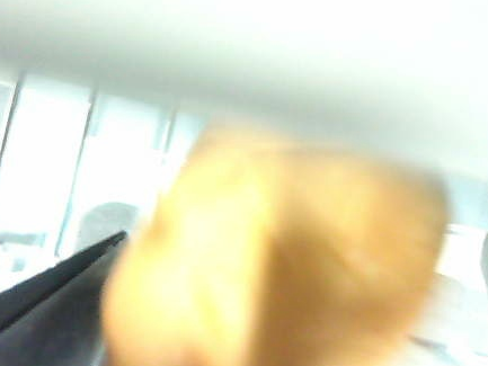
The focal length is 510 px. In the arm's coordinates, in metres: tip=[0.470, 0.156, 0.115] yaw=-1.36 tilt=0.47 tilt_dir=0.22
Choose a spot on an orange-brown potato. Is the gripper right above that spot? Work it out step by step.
Orange-brown potato: pixel (280, 267)
Going straight down, the gripper lands at: (319, 269)
Error right in the image ≈ -0.008 m
Error up in the image ≈ 0.004 m
Image right, in the arm's axes = (cos(yaw), sin(yaw)) = (cos(-1.36), sin(-1.36)) = (0.209, -0.978)
Image up, in the arm's axes = (-sin(yaw), cos(yaw)) = (0.978, 0.209)
Move = error right * image right + error up * image up = -0.008 * (0.209, -0.978) + 0.004 * (0.978, 0.209) = (0.002, 0.009) m
Goal = tip + move = (0.470, 0.156) + (0.002, 0.009) = (0.472, 0.165) m
Distance to move = sqrt(0.002^2 + 0.009^2) = 0.009 m
Lined up (within 0.02 m)? 0.009 < 0.02, so yes
